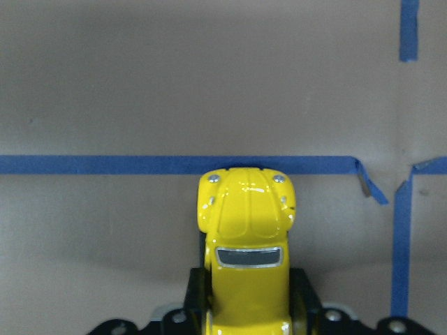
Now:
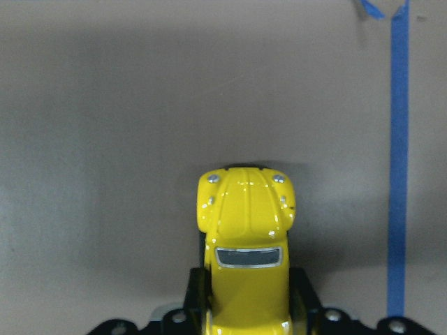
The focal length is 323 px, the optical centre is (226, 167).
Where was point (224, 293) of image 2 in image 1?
moved
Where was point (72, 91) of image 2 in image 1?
[80, 259]
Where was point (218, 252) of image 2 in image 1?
moved
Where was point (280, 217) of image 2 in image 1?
moved
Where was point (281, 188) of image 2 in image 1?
moved
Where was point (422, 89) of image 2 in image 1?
[422, 257]
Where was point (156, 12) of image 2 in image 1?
[164, 184]
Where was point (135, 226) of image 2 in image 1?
out of view
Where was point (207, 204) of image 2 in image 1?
moved
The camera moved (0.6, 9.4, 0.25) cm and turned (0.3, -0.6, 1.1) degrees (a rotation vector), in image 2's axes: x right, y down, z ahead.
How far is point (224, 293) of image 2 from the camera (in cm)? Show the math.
Same point in image 1: it moved, so can't triangulate
Depth by eye: about 13.7 cm
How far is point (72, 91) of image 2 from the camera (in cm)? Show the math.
Same point in image 1: (80, 259)
Lens distortion: small
Corrected for the turn = (80, 259) rotated by (-0.3, 0.6, -1.1) degrees = (86, 263)
Parallax in y = 263 - 91 = 172 px
Pixels from centre = 263 - 167 = 96 px
Depth = (focal length * move down - pixels from centre * move ahead) / parallax = (323 * 9.4 - 96 * 0.25) / 172 = (3036.2 - 24) / 172 = 3012.2 / 172 = 17.5 cm
